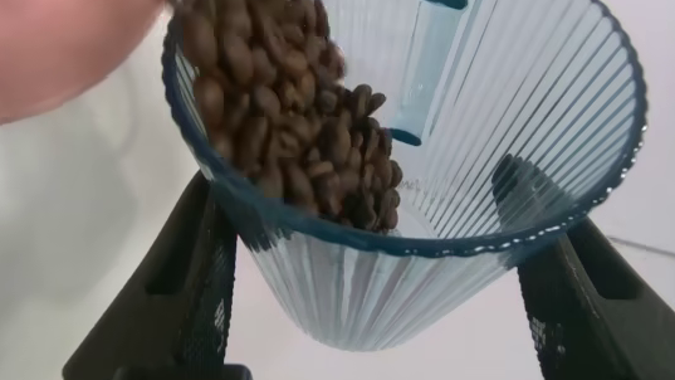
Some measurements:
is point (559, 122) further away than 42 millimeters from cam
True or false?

true

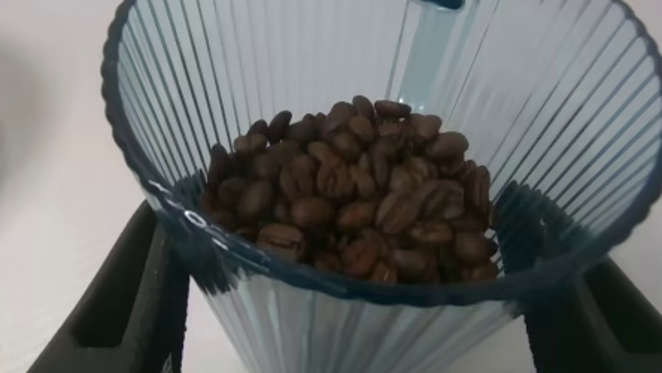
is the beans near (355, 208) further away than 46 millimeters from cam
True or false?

true

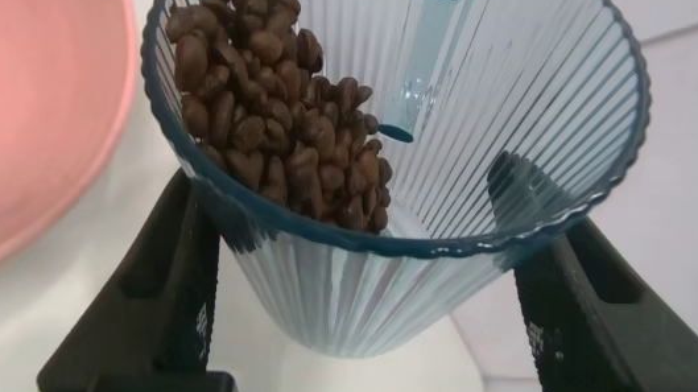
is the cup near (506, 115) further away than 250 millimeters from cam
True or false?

false

